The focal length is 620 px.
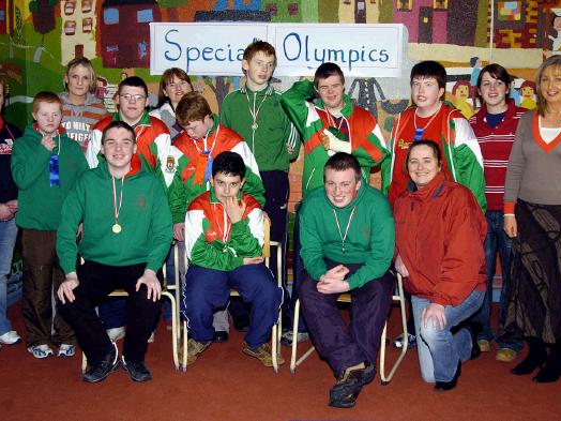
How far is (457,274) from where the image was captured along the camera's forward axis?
3122 millimetres

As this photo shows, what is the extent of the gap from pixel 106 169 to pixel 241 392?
1401 mm

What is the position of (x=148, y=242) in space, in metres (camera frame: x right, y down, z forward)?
(-0.74, 0.18, 3.47)

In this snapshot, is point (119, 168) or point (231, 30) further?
point (231, 30)

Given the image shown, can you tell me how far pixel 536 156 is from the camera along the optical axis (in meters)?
3.29

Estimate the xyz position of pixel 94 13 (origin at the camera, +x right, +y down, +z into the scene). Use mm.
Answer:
(-1449, -1536, 4846)

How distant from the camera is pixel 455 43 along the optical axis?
4778 mm

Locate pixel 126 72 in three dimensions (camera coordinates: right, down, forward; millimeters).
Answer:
(-1212, -1089, 4904)

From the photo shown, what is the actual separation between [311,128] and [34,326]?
6.54 ft

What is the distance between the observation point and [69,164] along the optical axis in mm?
3583

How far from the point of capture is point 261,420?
2833 millimetres

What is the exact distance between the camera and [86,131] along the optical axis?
13.0ft

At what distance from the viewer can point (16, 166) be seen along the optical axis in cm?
345

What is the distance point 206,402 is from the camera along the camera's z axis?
3.02 meters

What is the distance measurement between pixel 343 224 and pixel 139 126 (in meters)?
1.37

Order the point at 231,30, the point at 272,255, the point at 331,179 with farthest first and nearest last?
the point at 231,30
the point at 272,255
the point at 331,179

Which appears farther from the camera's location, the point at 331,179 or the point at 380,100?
the point at 380,100

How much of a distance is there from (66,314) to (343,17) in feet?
9.80

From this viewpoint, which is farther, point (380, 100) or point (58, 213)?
point (380, 100)

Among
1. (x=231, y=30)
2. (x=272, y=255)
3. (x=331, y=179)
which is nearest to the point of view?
(x=331, y=179)

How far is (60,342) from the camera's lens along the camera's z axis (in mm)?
3688

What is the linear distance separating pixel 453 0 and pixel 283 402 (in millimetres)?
3293

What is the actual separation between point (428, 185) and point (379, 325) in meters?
0.75
